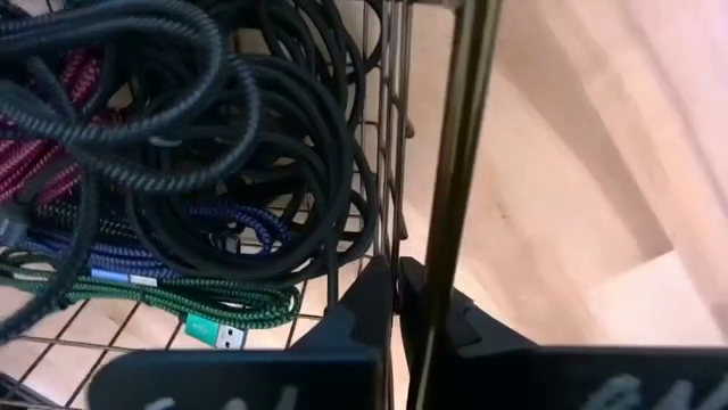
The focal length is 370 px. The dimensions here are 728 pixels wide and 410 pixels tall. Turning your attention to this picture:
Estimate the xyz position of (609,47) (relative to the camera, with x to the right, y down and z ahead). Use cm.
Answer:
(10.1, -6.5, 14.8)

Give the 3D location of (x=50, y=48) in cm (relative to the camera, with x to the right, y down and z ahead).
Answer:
(-9.6, -4.9, 11.3)

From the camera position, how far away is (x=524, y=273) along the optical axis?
0.666ft

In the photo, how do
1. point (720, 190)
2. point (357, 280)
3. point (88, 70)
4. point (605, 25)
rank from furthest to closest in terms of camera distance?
1. point (720, 190)
2. point (605, 25)
3. point (88, 70)
4. point (357, 280)

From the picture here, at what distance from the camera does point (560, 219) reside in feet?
0.609

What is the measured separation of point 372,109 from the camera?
0.546ft

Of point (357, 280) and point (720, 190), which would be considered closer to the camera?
point (357, 280)

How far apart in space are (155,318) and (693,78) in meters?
0.315

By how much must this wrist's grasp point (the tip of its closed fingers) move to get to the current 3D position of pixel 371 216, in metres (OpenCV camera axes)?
(-0.006, -0.014, 0.046)

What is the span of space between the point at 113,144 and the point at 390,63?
0.106 meters

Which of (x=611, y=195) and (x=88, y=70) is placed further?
(x=611, y=195)

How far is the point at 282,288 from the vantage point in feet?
0.480

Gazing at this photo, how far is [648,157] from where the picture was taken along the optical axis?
167mm

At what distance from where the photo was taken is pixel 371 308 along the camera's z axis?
0.237ft

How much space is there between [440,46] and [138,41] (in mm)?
113

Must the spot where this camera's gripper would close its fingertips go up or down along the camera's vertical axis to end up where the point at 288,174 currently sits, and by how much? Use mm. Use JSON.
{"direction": "up", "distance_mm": 31}

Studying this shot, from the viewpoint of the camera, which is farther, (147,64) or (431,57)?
(431,57)

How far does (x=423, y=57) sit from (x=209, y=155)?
0.096 m

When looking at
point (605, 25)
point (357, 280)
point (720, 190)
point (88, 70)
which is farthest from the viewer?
point (720, 190)

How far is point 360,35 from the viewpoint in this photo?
6.10 inches

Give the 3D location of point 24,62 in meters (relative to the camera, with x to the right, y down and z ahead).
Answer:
(-0.103, -0.044, 0.113)

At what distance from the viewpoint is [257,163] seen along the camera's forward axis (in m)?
0.141

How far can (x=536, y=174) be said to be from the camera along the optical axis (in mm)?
176

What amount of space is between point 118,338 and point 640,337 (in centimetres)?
34.0

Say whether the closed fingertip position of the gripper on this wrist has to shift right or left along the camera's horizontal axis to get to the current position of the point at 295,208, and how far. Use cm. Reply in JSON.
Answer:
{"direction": "left", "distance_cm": 3.7}

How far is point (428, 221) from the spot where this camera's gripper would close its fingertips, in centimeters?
8.7

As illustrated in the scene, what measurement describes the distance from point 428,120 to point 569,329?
155 millimetres
